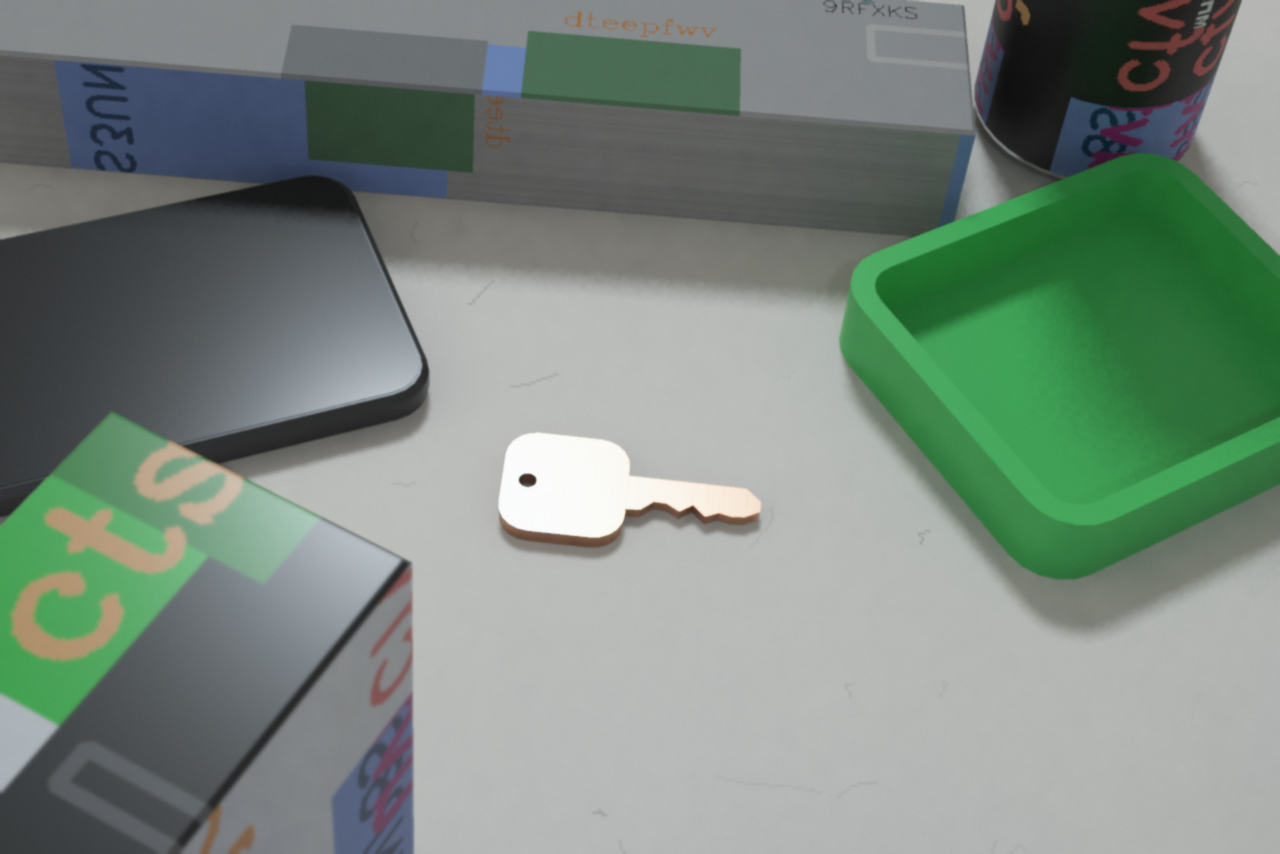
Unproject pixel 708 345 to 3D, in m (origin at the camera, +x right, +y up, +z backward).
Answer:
(0.015, 0.017, -0.479)

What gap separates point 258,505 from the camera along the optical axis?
0.773 feet

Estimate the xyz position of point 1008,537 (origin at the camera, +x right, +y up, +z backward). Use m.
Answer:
(0.074, -0.022, -0.446)

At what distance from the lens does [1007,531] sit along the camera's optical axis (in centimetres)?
44.5

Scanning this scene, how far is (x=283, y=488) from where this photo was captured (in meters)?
0.445

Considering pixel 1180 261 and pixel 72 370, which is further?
pixel 1180 261

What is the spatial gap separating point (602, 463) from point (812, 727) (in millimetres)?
71

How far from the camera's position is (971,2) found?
1.843 ft

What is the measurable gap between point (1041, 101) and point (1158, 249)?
0.140 feet

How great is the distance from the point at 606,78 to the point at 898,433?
0.099 metres

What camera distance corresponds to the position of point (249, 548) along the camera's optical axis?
9.12 inches

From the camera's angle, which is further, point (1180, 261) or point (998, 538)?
point (1180, 261)

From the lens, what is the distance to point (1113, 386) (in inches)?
18.74

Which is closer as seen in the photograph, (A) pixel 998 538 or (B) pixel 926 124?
(A) pixel 998 538

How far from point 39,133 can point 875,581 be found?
0.208m

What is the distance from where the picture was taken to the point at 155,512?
9.21 inches

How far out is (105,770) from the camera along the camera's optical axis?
0.214 meters

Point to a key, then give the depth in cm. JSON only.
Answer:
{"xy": [598, 493], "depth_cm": 44.6}
